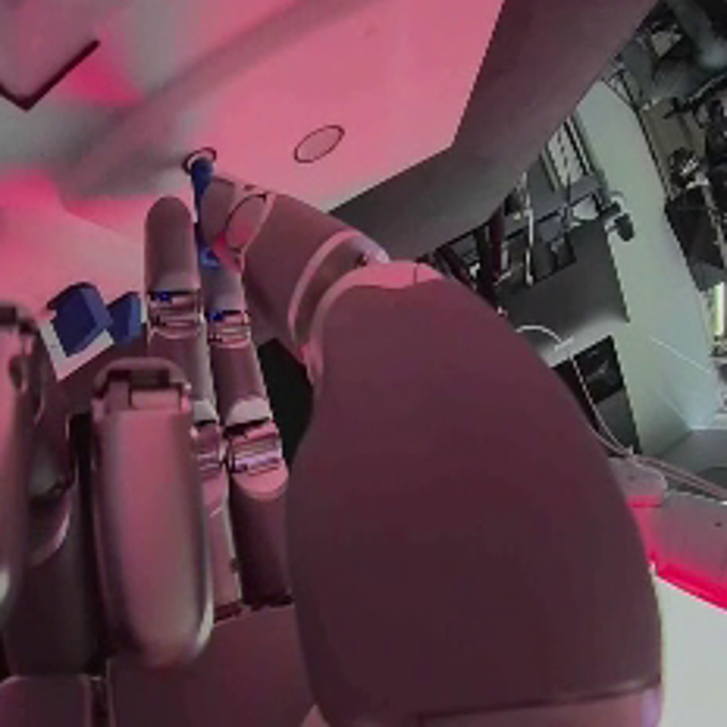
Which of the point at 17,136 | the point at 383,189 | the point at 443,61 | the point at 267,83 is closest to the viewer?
the point at 17,136

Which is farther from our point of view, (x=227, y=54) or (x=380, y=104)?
(x=380, y=104)

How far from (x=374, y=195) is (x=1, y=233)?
227 millimetres

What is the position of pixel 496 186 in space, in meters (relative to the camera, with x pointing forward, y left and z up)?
(0.450, -0.152, 0.159)

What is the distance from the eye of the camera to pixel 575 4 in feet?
0.513

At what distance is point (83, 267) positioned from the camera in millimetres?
143

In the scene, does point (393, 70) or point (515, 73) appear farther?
point (515, 73)

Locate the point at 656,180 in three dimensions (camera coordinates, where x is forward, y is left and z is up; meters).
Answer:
(2.526, -2.114, 1.025)

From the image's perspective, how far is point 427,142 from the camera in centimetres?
23.0

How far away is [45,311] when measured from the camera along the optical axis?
0.149 meters

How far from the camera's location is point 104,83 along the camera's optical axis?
0.266 feet

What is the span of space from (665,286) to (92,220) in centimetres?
340.9

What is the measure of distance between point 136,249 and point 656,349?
337.5cm

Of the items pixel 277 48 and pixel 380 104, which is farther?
pixel 380 104

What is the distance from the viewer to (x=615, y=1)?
0.164 m

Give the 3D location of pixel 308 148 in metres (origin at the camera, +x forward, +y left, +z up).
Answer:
(0.160, 0.021, 0.069)

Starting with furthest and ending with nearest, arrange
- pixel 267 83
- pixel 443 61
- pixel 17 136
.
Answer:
pixel 443 61 → pixel 267 83 → pixel 17 136

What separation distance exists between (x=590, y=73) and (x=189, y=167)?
26.8cm

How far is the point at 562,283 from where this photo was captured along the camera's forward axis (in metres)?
1.447

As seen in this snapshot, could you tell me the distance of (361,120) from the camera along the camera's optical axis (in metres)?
0.165

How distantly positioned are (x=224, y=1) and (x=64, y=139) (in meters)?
0.052

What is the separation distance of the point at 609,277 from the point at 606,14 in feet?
4.763

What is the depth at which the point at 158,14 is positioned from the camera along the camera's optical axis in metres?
0.073
